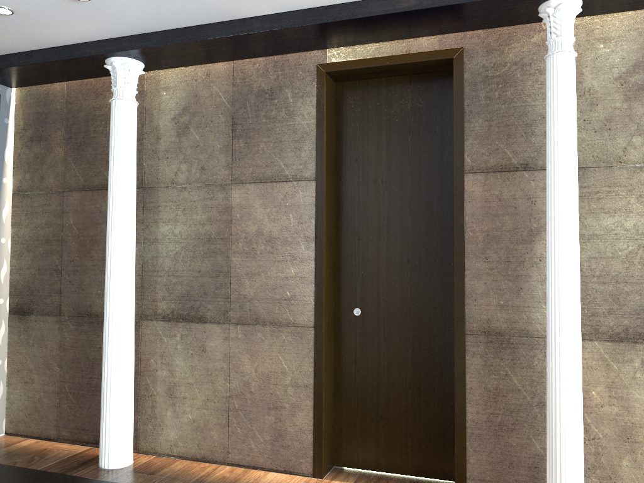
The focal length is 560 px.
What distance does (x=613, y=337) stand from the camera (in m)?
3.19

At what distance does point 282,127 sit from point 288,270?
1007 millimetres

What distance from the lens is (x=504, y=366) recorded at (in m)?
3.37

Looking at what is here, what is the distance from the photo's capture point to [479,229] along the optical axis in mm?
3454

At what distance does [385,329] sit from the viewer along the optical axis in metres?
3.86

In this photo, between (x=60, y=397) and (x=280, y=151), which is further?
(x=60, y=397)

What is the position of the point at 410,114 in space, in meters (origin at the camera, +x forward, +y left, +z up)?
(3.86, -0.61, 0.88)

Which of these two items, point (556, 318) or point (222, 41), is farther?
point (222, 41)

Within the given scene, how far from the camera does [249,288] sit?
395 cm

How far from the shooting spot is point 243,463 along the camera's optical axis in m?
3.90

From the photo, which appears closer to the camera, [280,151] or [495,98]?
[495,98]

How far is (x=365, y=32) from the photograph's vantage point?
3521 millimetres

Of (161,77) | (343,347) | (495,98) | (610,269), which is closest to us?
(610,269)

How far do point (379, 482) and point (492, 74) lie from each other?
2716mm

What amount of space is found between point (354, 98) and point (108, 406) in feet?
9.12

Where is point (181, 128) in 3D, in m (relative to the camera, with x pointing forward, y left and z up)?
(4.18, 1.05, 0.85)

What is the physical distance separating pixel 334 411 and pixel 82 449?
1983mm

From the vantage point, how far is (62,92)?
4569 millimetres

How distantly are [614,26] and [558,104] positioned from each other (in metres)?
0.68

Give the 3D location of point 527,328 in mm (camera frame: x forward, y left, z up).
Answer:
(3340, -1233, -522)

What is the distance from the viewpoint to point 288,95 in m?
3.91

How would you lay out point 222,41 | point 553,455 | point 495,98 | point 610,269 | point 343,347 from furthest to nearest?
point 343,347 → point 222,41 → point 495,98 → point 610,269 → point 553,455

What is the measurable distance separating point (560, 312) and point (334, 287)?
5.08 feet
